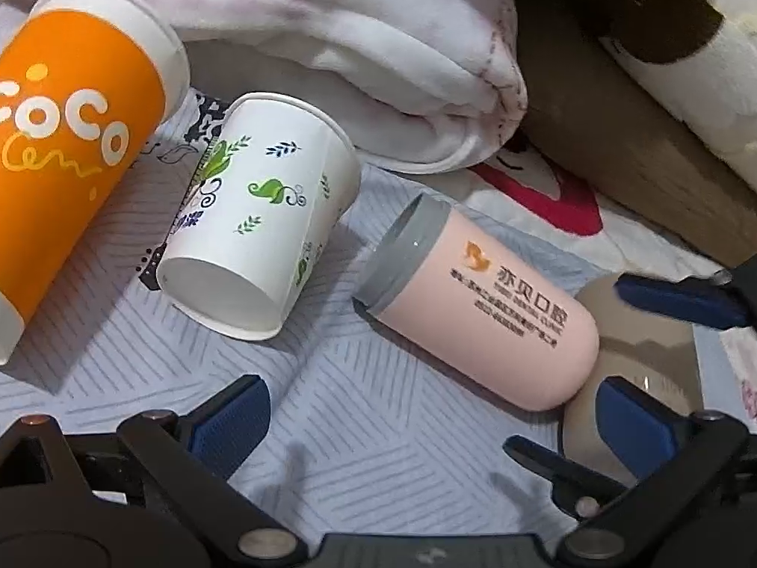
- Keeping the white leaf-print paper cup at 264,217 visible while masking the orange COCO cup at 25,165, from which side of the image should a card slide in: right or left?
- left
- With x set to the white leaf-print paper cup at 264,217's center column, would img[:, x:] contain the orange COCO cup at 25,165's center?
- no
